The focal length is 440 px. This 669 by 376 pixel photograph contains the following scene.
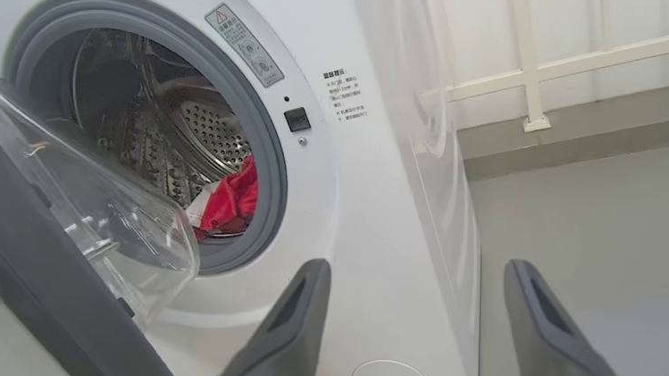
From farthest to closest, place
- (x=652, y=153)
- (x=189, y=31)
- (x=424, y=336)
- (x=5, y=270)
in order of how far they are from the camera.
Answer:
(x=652, y=153)
(x=424, y=336)
(x=189, y=31)
(x=5, y=270)

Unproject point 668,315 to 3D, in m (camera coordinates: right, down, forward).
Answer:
(0.485, 0.187, 0.558)

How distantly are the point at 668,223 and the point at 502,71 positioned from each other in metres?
0.52

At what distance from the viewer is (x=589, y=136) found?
94.3cm

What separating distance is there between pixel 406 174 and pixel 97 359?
0.27 m

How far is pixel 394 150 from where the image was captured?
0.40 meters

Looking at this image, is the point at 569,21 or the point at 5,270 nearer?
the point at 5,270

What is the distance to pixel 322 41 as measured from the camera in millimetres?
368

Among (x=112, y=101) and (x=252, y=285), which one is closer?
(x=252, y=285)

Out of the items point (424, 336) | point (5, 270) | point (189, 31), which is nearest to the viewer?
point (5, 270)

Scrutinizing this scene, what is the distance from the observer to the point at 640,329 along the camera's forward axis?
559 mm

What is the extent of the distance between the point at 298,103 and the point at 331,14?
3.67 inches

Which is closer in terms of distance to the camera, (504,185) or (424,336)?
(424,336)

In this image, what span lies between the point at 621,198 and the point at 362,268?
67.9 centimetres

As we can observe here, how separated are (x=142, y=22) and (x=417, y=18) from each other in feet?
1.06

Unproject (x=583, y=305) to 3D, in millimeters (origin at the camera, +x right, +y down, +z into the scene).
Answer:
(395, 188, 635)

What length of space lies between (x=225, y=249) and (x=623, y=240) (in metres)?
0.69

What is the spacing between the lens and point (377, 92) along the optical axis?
1.233 ft

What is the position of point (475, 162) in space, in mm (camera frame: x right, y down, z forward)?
(348, -66, 1040)

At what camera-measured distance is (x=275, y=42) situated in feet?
1.30

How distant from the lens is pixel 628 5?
90.4cm

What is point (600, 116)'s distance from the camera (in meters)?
1.00

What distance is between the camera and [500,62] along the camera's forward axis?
102.7 centimetres
